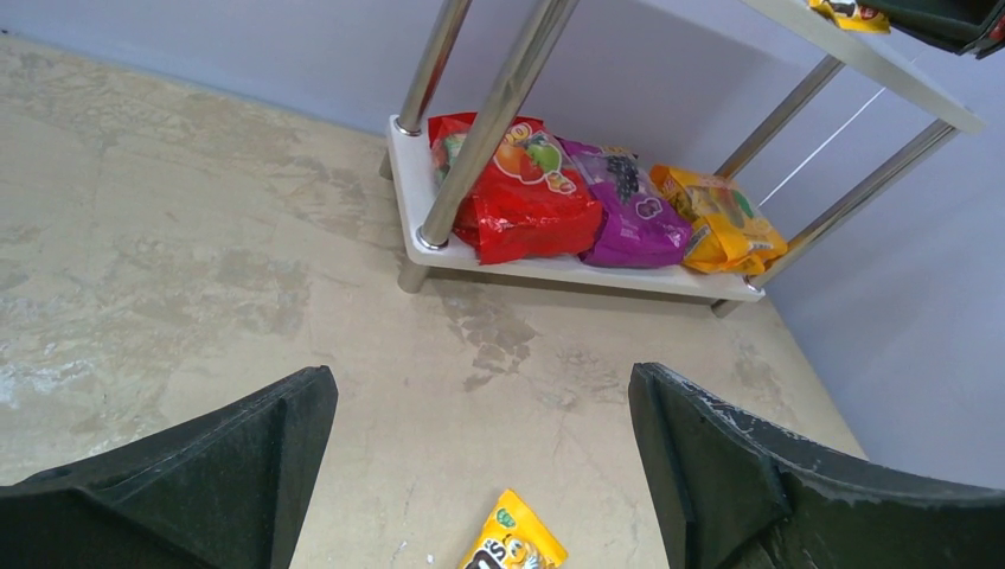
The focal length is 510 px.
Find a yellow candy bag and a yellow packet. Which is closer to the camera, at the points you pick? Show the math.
Yellow candy bag: pixel (734, 243), depth ~ 57.2 cm
Yellow packet: pixel (514, 545), depth ~ 35.9 cm
Compare the depths: 35.9 < 57.2
Closer to the camera: yellow packet
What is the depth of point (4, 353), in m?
0.311
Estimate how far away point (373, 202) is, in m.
0.543
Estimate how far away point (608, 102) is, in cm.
69.9
